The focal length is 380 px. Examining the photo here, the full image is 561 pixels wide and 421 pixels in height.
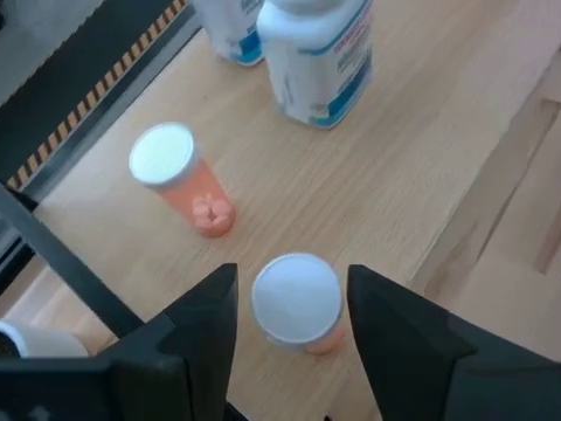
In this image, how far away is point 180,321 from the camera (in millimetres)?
70

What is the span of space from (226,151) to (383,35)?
11.2 cm

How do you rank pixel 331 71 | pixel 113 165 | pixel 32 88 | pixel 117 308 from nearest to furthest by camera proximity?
pixel 117 308 < pixel 331 71 < pixel 113 165 < pixel 32 88

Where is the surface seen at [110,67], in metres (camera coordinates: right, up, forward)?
(-0.786, 0.661, 1.702)

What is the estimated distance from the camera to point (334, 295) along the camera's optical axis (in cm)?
9.5

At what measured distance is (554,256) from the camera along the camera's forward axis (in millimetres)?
291

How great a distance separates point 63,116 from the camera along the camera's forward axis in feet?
5.33

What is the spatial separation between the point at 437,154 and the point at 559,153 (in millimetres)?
211

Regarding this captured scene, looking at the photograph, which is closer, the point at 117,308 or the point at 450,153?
the point at 117,308

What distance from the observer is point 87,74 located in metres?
1.72

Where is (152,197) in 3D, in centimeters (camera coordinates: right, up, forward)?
(-6.9, 0.7, 20.1)

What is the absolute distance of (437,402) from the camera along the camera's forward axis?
63 mm

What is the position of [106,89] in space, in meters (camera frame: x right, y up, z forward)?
(-0.787, 0.548, 1.669)

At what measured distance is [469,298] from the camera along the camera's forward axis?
288 millimetres

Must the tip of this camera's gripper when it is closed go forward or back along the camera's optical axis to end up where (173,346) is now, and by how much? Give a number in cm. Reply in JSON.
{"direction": "back", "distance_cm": 4.9}

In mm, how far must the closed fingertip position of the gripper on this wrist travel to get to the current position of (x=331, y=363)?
60

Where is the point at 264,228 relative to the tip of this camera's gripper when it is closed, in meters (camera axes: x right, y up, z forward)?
(-0.012, 0.011, 0.071)

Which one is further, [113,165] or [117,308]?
[113,165]

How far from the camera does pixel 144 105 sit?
23.1 cm

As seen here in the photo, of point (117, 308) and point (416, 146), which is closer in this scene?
point (117, 308)

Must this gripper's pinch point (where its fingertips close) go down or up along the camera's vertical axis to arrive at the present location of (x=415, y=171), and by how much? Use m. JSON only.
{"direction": "up", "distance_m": 0.038}

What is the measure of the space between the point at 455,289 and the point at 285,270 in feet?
0.78

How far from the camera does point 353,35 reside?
0.16 metres

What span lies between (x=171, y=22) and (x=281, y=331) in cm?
198.2

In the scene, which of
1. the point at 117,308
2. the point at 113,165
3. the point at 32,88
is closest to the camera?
the point at 117,308

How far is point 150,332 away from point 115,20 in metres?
2.17

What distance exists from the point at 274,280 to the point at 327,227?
0.08 meters
